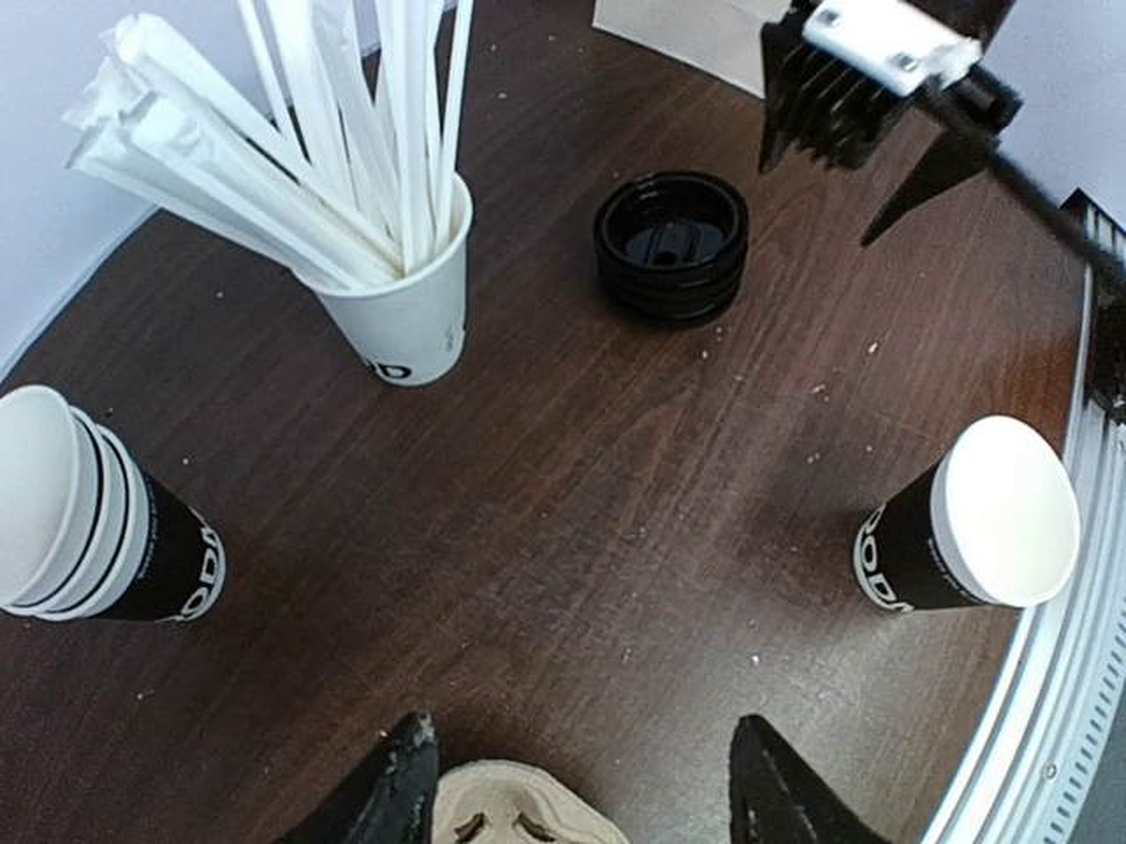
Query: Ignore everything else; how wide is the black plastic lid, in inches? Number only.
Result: 3.3
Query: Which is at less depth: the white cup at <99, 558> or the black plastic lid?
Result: white cup
